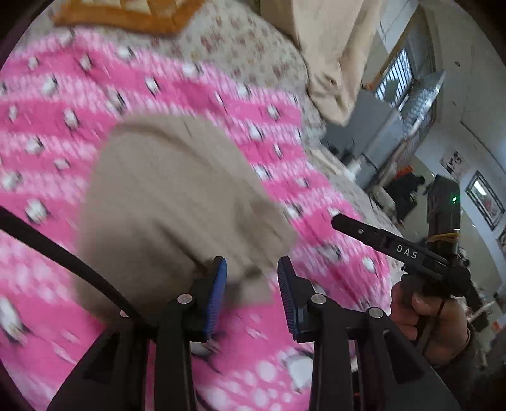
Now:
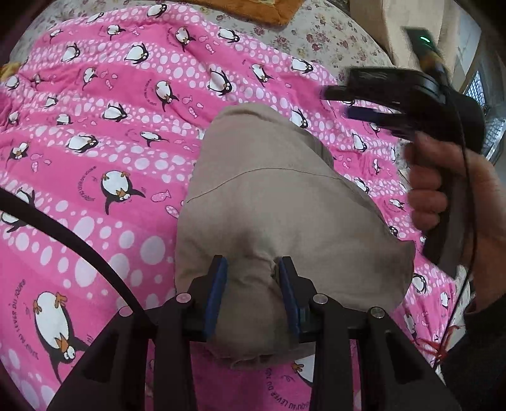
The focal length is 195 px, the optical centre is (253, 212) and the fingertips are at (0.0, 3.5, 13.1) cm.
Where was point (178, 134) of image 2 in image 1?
[82, 157]
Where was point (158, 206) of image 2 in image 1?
[67, 227]
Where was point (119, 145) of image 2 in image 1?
[37, 176]
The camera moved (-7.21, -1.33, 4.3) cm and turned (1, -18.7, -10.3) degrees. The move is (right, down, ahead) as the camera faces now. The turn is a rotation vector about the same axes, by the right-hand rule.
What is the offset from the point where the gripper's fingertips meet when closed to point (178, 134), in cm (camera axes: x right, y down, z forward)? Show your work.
Same point in image 1: (82, 157)
Lens distortion: too large to triangulate
Depth ≈ 29.5 cm
Right of the camera ≈ -12.7 cm
Down from the camera ≈ -13.3 cm
From the fingertips = (right, down, depth) - fingertips = (-12.7, -13.3, 29.5) - (0.0, 3.5, 13.1) = (-12.7, -16.8, 16.4) cm
Between the fingers? no
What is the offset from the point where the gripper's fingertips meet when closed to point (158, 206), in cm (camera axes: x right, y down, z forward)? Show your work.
Same point in image 1: (67, 227)
Lens distortion: too large to triangulate
Depth ≈ 16.0 cm
Right of the camera ≈ -8.5 cm
Down from the camera ≈ -0.5 cm
From the fingertips = (right, down, depth) - fingertips = (-8.5, -0.5, 16.0) - (0.0, 3.5, 13.1) = (-8.5, -4.0, 2.9) cm
Between the fingers? no
